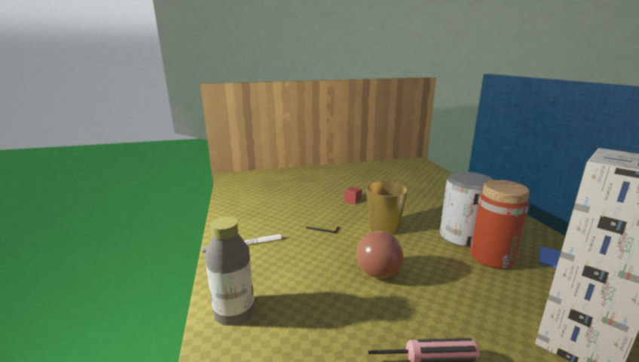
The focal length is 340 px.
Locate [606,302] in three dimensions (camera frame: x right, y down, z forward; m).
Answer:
(0.270, 0.114, 0.317)

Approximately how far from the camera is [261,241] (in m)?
0.576

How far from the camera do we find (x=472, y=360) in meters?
0.345

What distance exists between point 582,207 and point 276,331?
0.341 meters

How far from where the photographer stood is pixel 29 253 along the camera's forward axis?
201.9 cm

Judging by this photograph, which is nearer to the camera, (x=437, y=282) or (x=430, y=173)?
(x=437, y=282)

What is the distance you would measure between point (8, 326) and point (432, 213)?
6.125ft

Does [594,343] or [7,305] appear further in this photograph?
[7,305]

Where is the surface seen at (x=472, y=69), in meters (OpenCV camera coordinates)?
(1.130, -0.819, 2.482)

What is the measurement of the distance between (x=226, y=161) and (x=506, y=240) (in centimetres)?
69.2

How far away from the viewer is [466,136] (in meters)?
2.648

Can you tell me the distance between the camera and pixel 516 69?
232.5cm

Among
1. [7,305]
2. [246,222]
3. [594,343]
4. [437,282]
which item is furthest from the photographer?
[7,305]

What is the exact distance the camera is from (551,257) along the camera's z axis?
52.5 centimetres

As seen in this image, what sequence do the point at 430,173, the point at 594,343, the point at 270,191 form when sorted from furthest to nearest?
the point at 430,173
the point at 270,191
the point at 594,343

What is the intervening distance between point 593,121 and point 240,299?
0.781m

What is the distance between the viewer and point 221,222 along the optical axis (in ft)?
1.263

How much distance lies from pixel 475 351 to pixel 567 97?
677 mm

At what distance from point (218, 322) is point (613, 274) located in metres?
0.412

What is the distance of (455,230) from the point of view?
557mm

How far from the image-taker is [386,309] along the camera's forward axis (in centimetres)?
42.8

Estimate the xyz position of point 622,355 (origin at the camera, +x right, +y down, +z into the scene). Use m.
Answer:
(0.287, 0.165, 0.318)
